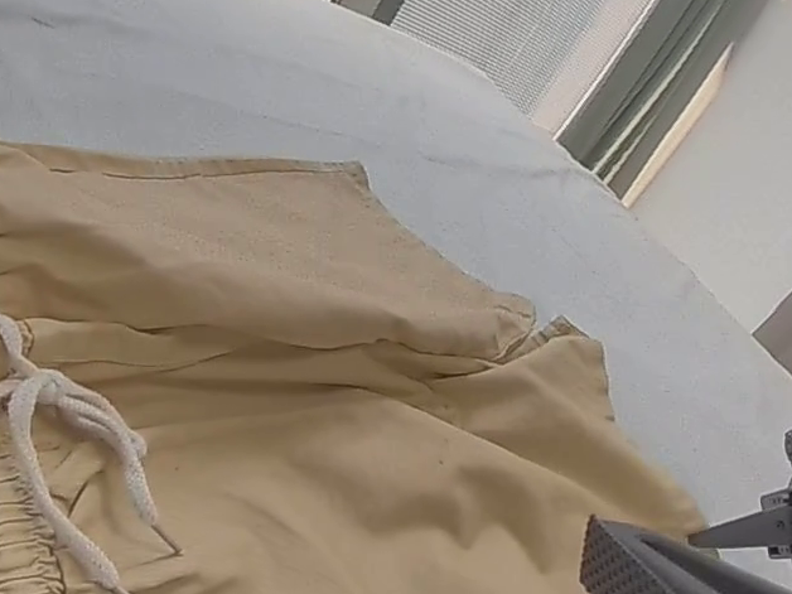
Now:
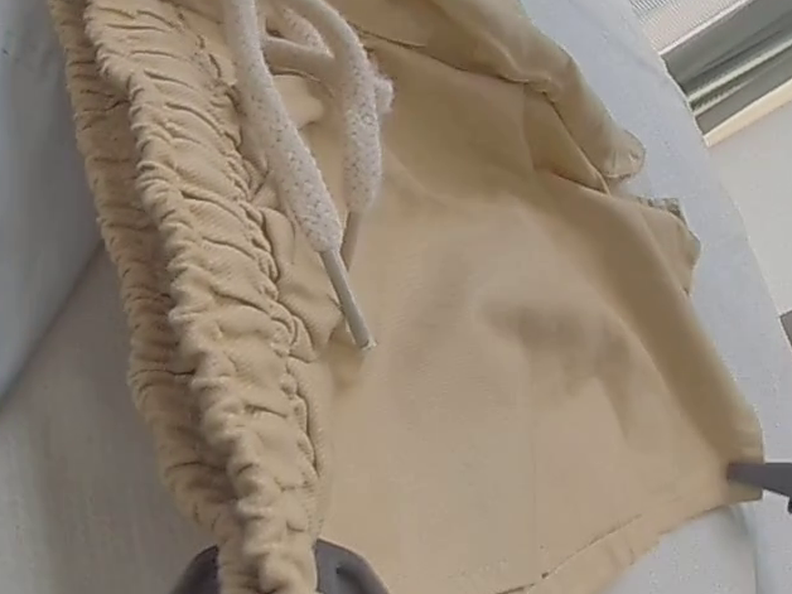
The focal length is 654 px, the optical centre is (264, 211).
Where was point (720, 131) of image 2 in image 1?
[637, 185]
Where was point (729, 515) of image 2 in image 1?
out of view
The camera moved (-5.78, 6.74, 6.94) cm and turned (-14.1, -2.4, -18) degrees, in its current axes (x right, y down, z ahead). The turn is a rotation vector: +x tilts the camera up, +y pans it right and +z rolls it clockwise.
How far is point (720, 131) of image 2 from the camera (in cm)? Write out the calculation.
Match in image 1: (637, 185)
Lens distortion: too large to triangulate
Estimated depth ~ 185.8 cm
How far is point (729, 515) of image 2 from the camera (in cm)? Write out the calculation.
Match in image 1: out of view, so can't triangulate
Estimated depth ~ 33.2 cm
